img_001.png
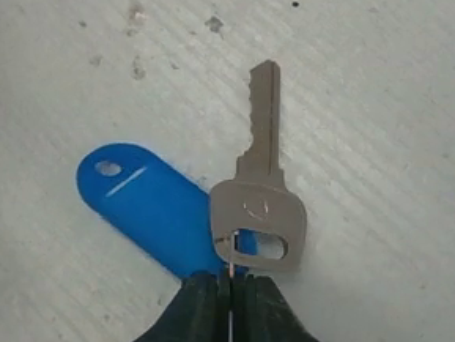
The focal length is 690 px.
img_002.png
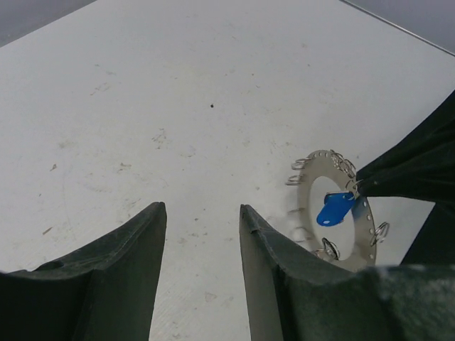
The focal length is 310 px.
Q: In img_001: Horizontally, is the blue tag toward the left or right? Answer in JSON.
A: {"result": "left"}
